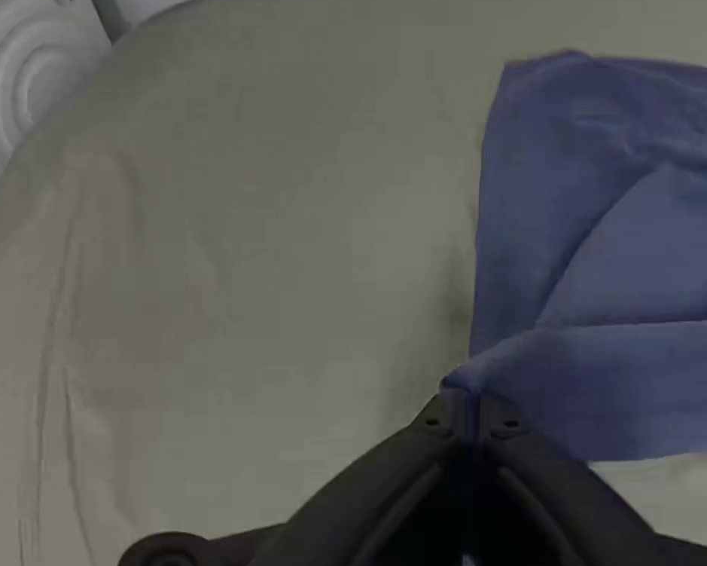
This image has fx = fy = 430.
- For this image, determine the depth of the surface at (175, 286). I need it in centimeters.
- Close to 32.7 cm.
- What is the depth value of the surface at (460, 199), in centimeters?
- Somewhere near 29.2 cm.
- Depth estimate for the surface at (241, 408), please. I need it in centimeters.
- 25.5 cm.
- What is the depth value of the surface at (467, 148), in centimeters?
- Approximately 31.9 cm.
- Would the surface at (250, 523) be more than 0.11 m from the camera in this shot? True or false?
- True.
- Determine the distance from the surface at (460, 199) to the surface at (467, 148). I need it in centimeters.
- 5.7 cm
